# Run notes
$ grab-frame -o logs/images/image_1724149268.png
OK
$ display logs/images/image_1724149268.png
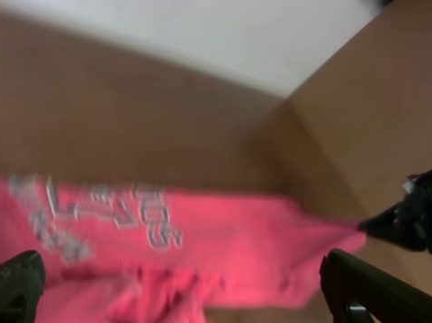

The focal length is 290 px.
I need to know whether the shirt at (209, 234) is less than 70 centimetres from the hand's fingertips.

yes

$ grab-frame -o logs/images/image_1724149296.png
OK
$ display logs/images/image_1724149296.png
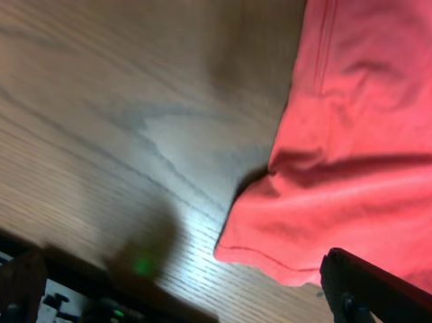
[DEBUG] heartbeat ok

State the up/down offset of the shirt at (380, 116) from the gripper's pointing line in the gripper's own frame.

up by 0.9 centimetres

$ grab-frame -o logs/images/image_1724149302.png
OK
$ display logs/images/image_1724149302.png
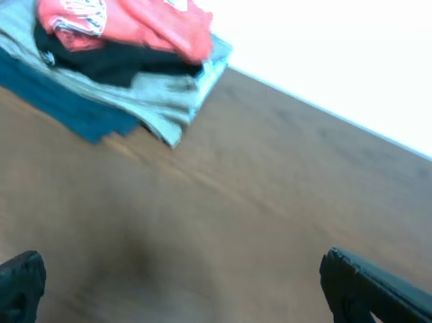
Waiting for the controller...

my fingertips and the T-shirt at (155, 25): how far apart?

32.2 centimetres

